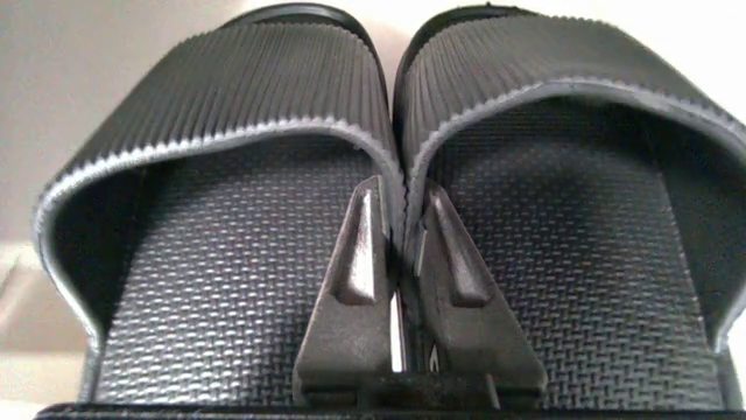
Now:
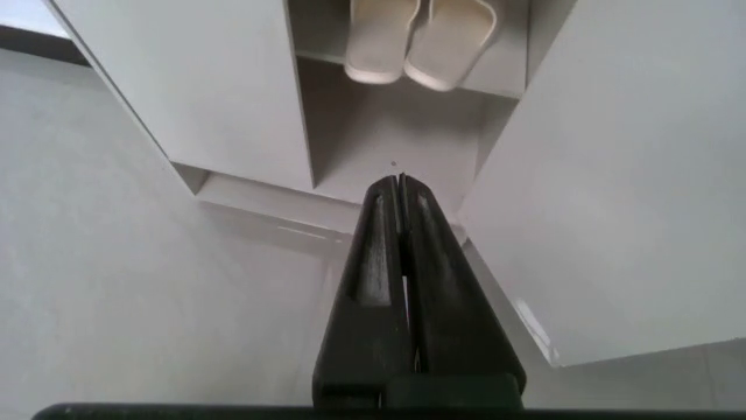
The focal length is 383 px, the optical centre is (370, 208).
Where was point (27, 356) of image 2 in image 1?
out of view
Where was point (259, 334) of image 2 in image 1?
out of view
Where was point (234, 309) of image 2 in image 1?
out of view
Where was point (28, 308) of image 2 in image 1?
out of view
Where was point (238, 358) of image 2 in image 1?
out of view
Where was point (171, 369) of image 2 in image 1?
out of view
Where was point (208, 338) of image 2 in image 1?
out of view
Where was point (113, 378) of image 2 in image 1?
out of view
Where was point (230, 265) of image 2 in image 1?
out of view
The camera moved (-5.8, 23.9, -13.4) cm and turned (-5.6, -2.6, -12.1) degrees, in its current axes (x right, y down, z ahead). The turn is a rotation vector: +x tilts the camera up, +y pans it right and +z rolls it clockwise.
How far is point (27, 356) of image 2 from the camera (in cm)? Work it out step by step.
In image 1: out of view, so can't triangulate
Depth ~ 72.3 cm
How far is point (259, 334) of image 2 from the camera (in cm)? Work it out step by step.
In image 1: out of view, so can't triangulate
Depth ~ 74.0 cm
